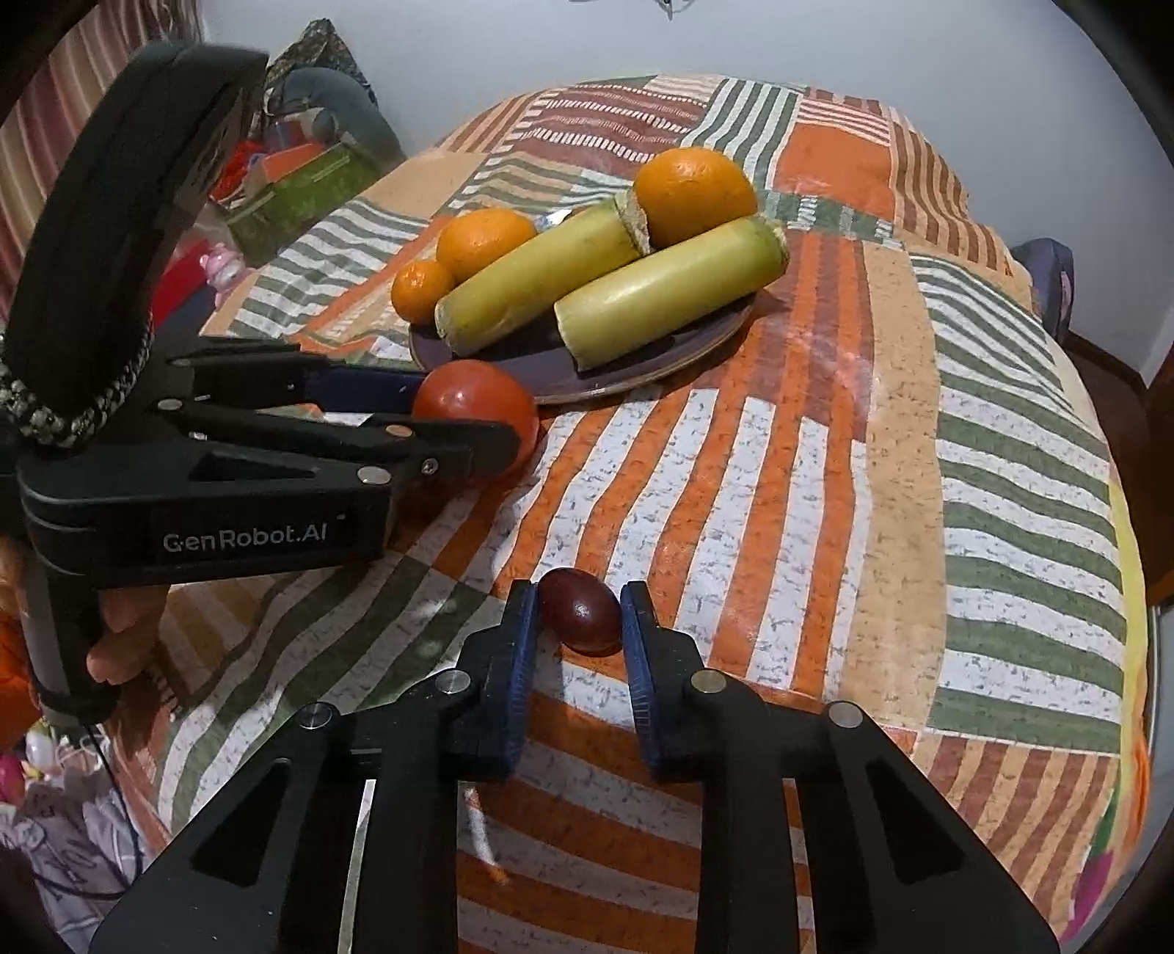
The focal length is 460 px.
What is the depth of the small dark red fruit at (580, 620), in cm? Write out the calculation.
Real size ≈ 2.4 cm
Edges: (576, 569), (584, 656)
Apparent size = √((584 − 576)² + (656 − 569)²) = 87 px
Depth = focal length × real size / apparent size = 460 × 2.4 / 87 = 12.7 cm
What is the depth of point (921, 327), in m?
0.166
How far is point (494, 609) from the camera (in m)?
0.140
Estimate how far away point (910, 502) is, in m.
0.134
